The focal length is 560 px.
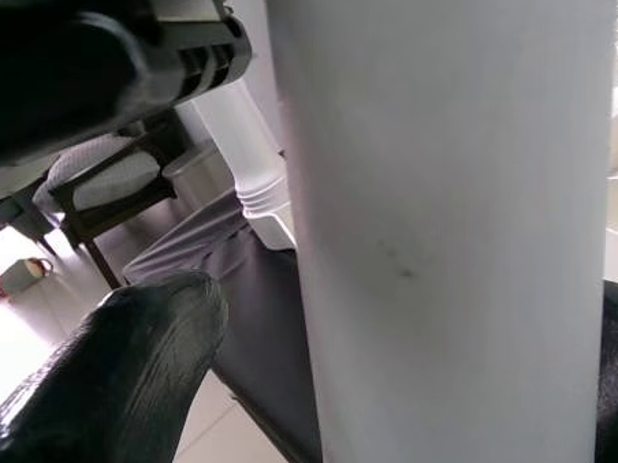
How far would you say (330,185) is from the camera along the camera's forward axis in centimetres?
6.4

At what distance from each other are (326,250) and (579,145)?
0.031m

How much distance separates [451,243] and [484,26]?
0.072 feet

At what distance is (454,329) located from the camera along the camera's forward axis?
0.194 feet

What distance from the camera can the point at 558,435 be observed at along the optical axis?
6.3cm

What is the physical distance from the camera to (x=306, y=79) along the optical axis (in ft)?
0.205

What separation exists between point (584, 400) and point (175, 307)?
0.056 metres

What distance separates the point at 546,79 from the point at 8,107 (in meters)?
0.062

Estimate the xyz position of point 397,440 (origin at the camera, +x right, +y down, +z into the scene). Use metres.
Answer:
(0.011, 0.025, 0.065)

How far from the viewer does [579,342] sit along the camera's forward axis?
6.1cm

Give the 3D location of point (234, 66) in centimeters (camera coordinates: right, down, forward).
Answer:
(-1.3, -2.8, 9.5)

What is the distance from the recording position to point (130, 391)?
0.066 metres

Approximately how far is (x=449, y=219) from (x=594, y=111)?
22 mm

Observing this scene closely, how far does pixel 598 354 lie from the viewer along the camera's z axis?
0.211 feet

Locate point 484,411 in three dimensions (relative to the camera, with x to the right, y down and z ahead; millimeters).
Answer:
(20, 21, 61)

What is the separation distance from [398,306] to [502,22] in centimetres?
3.1

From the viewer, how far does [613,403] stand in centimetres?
7.0

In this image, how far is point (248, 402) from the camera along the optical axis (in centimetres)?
41.9
